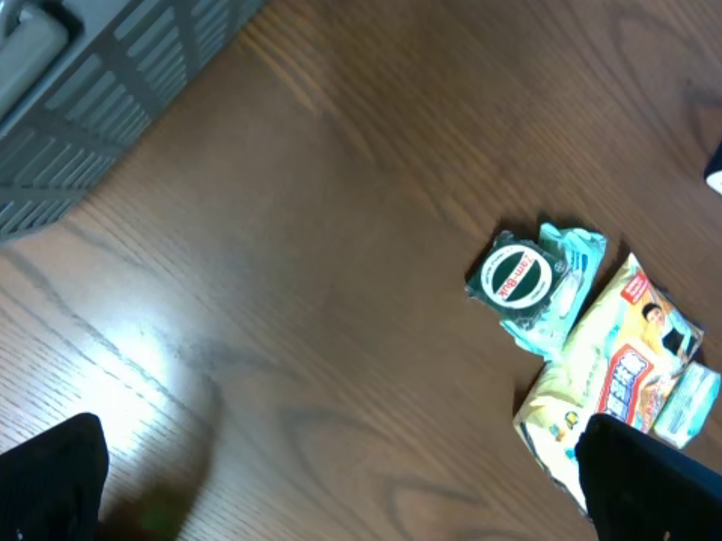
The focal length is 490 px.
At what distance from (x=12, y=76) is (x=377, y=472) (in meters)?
0.414

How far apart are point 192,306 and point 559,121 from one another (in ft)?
1.189

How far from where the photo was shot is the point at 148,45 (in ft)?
0.708

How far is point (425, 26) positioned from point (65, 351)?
15.73 inches

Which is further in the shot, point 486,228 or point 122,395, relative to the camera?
point 486,228

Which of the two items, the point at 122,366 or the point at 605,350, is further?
the point at 605,350

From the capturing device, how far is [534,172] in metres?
0.449

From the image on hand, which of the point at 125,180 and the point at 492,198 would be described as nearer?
the point at 125,180

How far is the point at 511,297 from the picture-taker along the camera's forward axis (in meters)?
0.412

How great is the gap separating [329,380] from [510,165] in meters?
0.250

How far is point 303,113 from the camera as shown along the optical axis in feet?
1.312

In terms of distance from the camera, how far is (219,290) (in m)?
0.399

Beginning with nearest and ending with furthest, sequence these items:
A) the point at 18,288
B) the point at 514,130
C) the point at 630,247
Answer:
the point at 18,288 → the point at 514,130 → the point at 630,247

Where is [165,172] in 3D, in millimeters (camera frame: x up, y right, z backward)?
(78, -156, -381)

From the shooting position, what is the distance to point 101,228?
37.4 cm

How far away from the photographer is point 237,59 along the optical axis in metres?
0.385

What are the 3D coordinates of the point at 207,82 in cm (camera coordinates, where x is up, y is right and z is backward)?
(14.9, -12.2, -38.1)

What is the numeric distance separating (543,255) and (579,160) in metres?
0.113

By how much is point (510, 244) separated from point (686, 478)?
36.1 cm

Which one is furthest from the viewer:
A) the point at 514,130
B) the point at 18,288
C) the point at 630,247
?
the point at 630,247

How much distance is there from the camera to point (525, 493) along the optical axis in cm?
47.9

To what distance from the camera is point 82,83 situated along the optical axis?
18.2 centimetres

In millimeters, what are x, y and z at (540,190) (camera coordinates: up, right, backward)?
(73, 162, -452)
